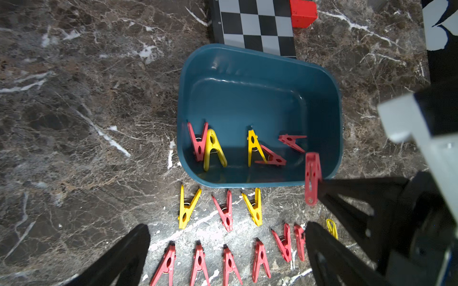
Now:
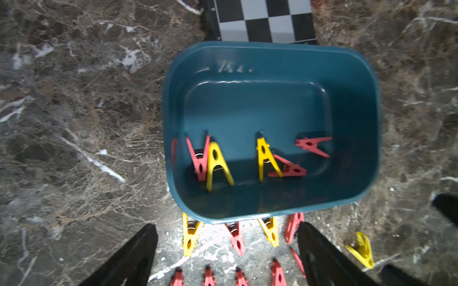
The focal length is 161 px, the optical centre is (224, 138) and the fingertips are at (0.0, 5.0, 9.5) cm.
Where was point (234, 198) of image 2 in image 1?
[227, 175]
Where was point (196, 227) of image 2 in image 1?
[191, 202]
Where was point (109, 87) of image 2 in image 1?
[126, 73]
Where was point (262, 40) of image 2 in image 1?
[256, 52]
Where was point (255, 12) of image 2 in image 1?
[251, 30]
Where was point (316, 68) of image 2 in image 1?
[297, 78]
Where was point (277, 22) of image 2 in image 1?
[268, 40]
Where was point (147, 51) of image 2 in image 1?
[161, 48]
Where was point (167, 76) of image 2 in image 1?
[183, 68]
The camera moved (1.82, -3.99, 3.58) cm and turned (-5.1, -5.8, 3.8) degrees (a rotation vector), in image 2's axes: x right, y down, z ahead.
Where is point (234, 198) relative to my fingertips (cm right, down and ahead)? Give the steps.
Match in image 1: (227, 175)
Lens distortion: small
With the camera's turn undone = (227, 175) rotated by (5.1, 5.8, -3.8) degrees = (245, 160)
Disparity in y = 160 − 198 = -38 px
Pixels from centre = 160 − 138 = 22 px
Depth = (focal length × move down − pixels from centre × move ahead) ÷ disparity = (161 × (-3.99) − 22 × 3.58) ÷ (-38) = (-642.39 − 78.76) ÷ (-38) = -721.15 ÷ (-38) = 19.0 cm
Right of the camera ≈ 1.2 cm
Down from the camera ≈ 6.6 cm
From the fingertips = (right, down, depth) − fingertips = (1.2, 6.6, 19.0) − (0.0, 5.0, 9.5) = (1.2, 1.6, 9.5) cm
Would closing now pinch that exact spot? no
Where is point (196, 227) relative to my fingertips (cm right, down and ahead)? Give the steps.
Match in image 1: (191, 202)
Lens distortion: small
With the camera's turn undone = (191, 202) rotated by (5.1, 5.8, -3.8) degrees = (212, 187)
Disparity in y = 187 − 227 = -40 px
Pixels from centre = 187 − 138 = 49 px
Depth = (focal length × move down − pixels from centre × move ahead) ÷ disparity = (161 × (-3.99) − 49 × 3.58) ÷ (-40) = (-642.39 − 175.42) ÷ (-40) = -817.81 ÷ (-40) = 20.4 cm
Right of the camera ≈ -3.6 cm
Down from the camera ≈ 10.5 cm
From the fingertips = (right, down, depth) − fingertips = (-3.6, 10.5, 20.4) − (0.0, 5.0, 9.5) = (-3.6, 5.5, 10.9) cm
Would closing now pinch that exact spot? no
